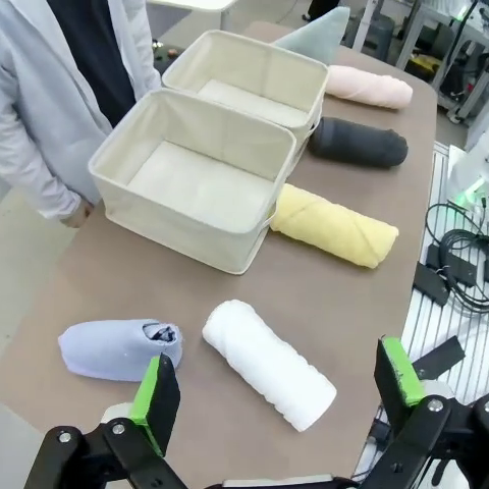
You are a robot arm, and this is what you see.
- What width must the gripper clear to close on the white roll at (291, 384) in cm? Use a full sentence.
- The physical width of the white roll at (291, 384) comes out to 7.5 cm.
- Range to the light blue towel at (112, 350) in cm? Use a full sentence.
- From the lens, the light blue towel at (112, 350) is about 44.0 cm away.
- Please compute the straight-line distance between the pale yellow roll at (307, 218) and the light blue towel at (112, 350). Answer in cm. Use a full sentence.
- The direct distance between the pale yellow roll at (307, 218) and the light blue towel at (112, 350) works out to 36.3 cm.
